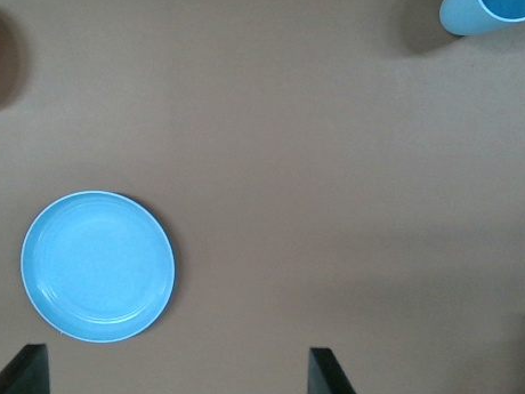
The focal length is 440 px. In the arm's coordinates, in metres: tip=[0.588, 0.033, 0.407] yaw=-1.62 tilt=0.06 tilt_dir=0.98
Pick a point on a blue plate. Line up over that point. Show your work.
Blue plate: at (98, 268)
Where the gripper would land: (217, 216)
Offset right in the picture ≈ -0.158 m
Offset up in the picture ≈ -0.067 m
Picture right, in the arm's axes = (cos(yaw), sin(yaw)) = (cos(-1.62), sin(-1.62)) = (-0.049, -0.999)
Picture up, in the arm's axes = (-sin(yaw), cos(yaw)) = (0.999, -0.049)
Move = offset right * picture right + offset up * picture up = -0.158 * (-0.049, -0.999) + (-0.067) * (0.999, -0.049) = (-0.059, 0.161) m
New position = tip + move = (0.588, 0.033) + (-0.059, 0.161) = (0.529, 0.194) m
Distance to move = sqrt((-0.059)^2 + 0.161^2) = 0.171 m
Lined up before the move (within 0.02 m)? 0.171 >= 0.02, so no
